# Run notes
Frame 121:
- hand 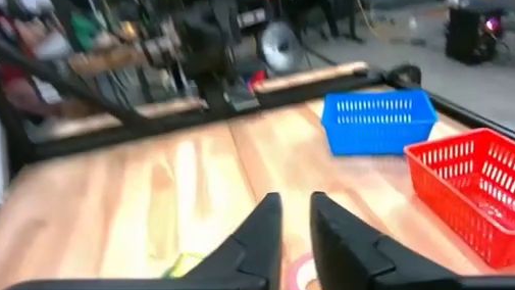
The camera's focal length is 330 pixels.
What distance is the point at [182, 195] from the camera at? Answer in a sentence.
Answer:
From where the picture was taken, the point at [182, 195] is about 46.1 cm away.
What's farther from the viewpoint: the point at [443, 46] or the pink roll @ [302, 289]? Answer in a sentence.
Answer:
Of the point at [443, 46] and the pink roll @ [302, 289], the one sitting further away is the point at [443, 46].
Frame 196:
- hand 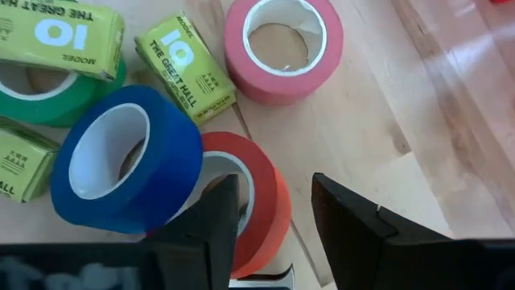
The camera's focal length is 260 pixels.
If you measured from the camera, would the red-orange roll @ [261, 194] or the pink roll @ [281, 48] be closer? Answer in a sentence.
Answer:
Looking at the red-orange roll @ [261, 194] and the pink roll @ [281, 48], the camera sits closer to the red-orange roll.
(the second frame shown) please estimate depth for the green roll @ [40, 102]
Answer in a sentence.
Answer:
The green roll @ [40, 102] is at a depth of 11.6 cm.
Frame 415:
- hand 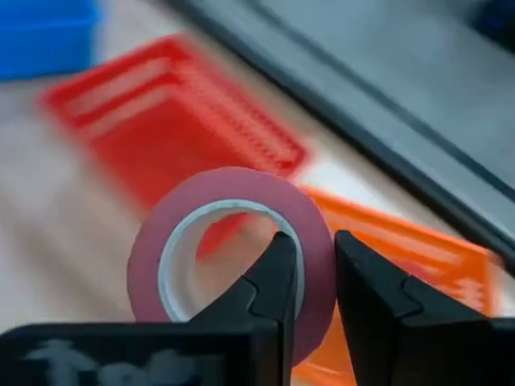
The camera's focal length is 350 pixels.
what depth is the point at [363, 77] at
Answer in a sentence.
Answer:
In this image, the depth of the point at [363, 77] is roughly 150.3 cm.
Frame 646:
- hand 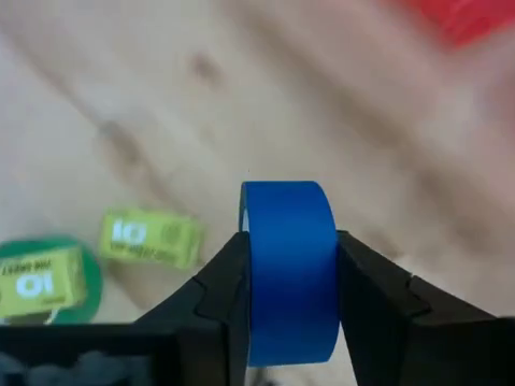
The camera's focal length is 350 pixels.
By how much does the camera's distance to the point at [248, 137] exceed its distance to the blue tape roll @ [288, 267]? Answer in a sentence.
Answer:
In this image, the point at [248, 137] is behind the blue tape roll @ [288, 267] by roughly 11.5 cm.
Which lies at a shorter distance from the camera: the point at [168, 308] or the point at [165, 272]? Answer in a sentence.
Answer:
Of the two, the point at [168, 308] and the point at [165, 272], the one nearest the camera is the point at [168, 308].
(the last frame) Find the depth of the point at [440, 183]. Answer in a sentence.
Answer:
The estimated depth of the point at [440, 183] from the camera is 18.9 cm.
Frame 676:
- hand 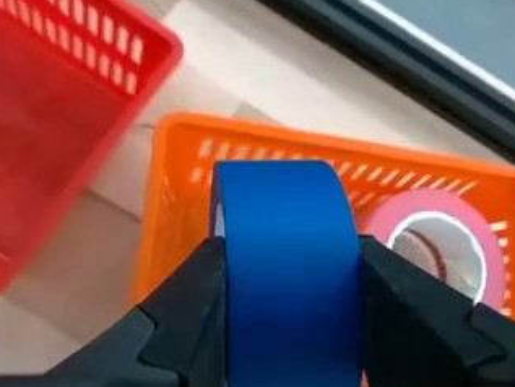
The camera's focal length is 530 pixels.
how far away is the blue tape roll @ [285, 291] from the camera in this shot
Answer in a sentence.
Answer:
In this image, the depth of the blue tape roll @ [285, 291] is roughly 9.0 cm.
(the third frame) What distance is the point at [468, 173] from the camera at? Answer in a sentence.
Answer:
The point at [468, 173] sits 139.2 cm from the camera.
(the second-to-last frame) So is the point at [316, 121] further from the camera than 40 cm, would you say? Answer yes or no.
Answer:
no
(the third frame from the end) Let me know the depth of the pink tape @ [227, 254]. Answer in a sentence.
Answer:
Relative to the camera, the pink tape @ [227, 254] sits at a depth of 26.5 cm.
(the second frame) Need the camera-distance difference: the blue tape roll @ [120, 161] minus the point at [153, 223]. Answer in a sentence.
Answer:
The depth gap between the point at [153, 223] and the farther blue tape roll @ [120, 161] is 3.1 cm.
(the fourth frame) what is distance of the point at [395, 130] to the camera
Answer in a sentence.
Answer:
The range from the camera to the point at [395, 130] is 19.3 cm.
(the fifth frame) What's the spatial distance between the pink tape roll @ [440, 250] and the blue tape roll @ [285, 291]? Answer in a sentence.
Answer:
The distance separating the pink tape roll @ [440, 250] and the blue tape roll @ [285, 291] is roughly 13.3 cm.
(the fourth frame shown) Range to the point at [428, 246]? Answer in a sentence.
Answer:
The range from the camera to the point at [428, 246] is 18.8 cm.
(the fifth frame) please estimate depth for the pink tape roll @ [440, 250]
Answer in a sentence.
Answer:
Measured from the camera, the pink tape roll @ [440, 250] is 20.5 cm away.
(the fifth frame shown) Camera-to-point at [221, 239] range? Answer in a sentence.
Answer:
The point at [221, 239] sits 10.3 cm from the camera.
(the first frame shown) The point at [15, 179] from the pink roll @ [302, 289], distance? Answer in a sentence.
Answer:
Measured in 3D, the distance from the point at [15, 179] to the pink roll @ [302, 289] is 54.3 cm.
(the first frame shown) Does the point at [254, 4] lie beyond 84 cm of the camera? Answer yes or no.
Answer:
no
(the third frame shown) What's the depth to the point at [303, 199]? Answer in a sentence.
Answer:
The point at [303, 199] has a depth from the camera of 10.4 cm.
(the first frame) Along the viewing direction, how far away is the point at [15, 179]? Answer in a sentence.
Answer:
The point at [15, 179] has a depth from the camera of 57.3 cm.
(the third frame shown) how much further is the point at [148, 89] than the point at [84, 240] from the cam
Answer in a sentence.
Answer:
With the point at [84, 240] set to zero depth, the point at [148, 89] sits at 4.1 cm.
